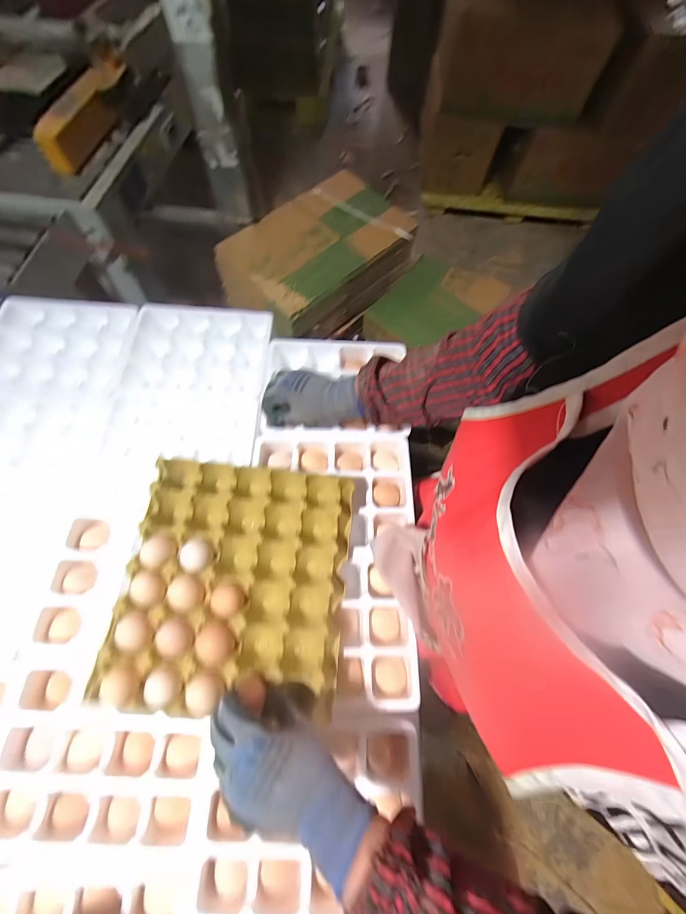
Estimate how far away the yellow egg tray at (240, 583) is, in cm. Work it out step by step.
Edge pixels: (98, 652), (338, 652)
True size ≈ 31.4 cm
Size in the image = 338 − 98 = 240 px
Focal length ≈ 370 px
Depth = focal length × true size ÷ size in the image = 370 × 31.4 ÷ 240 = 48.4 cm
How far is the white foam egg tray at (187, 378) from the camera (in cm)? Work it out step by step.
Edge pixels: (116, 391), (262, 390)
True size ≈ 25.5 cm
Size in the image = √((262 − 116)² + (391 − 390)²) = 146 px
Depth = focal length × true size ÷ size in the image = 370 × 25.5 ÷ 146 = 64.6 cm
